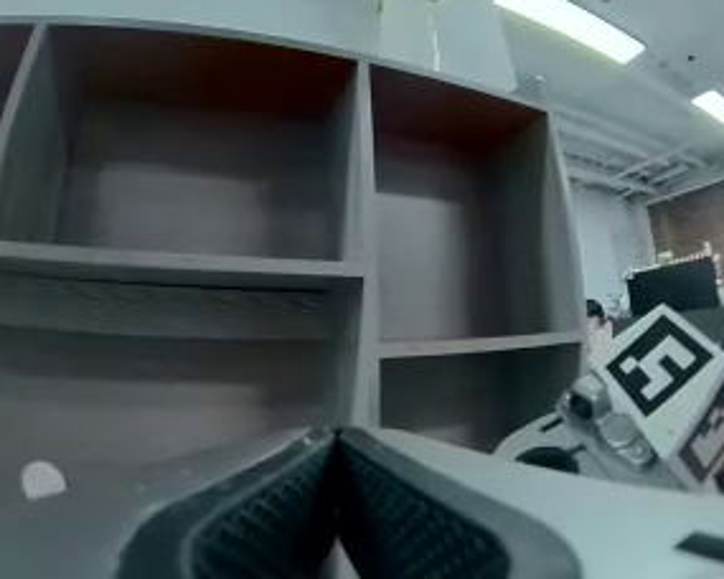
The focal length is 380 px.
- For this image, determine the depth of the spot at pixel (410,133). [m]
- 0.476 meters
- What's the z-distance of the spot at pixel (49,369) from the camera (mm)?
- 321 millimeters
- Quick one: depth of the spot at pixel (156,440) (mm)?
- 358 millimeters
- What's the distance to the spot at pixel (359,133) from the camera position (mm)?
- 329 millimeters
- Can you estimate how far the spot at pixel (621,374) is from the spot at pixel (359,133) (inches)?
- 11.0 inches
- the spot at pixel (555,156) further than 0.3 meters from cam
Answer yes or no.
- yes
